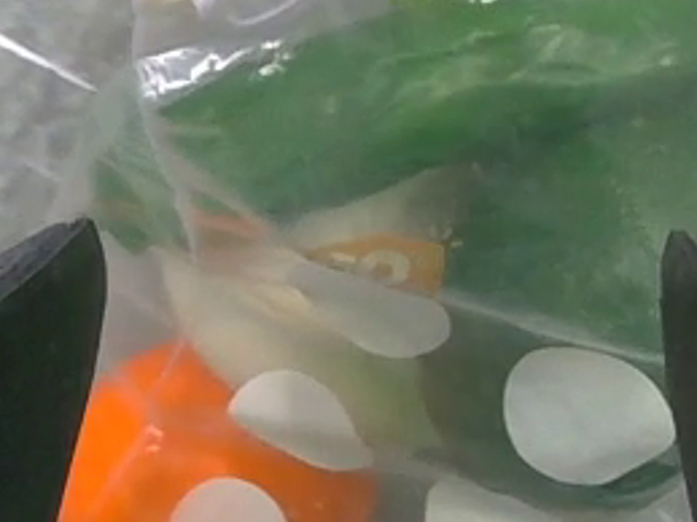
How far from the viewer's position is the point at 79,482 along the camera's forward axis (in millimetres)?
266

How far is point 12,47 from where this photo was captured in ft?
1.318

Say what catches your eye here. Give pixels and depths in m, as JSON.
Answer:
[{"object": "orange citrus", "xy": [192, 477], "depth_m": 0.251}]

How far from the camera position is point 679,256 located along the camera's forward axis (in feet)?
0.451

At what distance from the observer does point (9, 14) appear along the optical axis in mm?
408

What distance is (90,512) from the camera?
10.48 inches

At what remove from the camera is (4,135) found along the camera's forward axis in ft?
1.262

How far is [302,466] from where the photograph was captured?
9.42 inches
